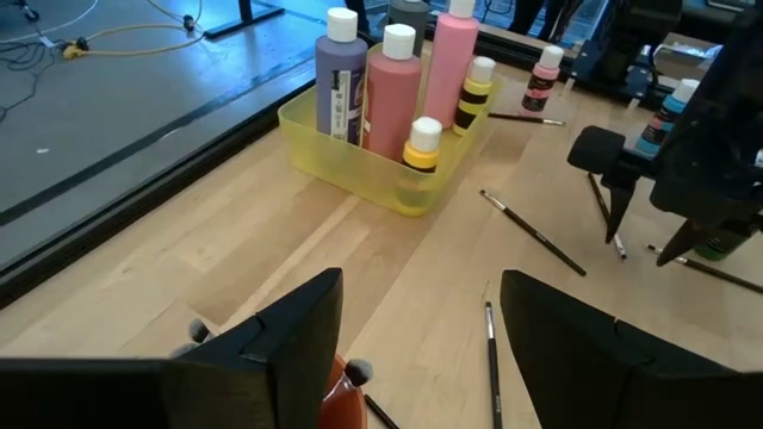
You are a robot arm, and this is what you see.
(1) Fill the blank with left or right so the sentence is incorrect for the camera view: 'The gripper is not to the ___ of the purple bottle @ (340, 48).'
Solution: right
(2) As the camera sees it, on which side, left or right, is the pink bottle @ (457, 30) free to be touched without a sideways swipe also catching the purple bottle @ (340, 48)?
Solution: right
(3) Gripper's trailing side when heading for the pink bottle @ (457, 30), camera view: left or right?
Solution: left
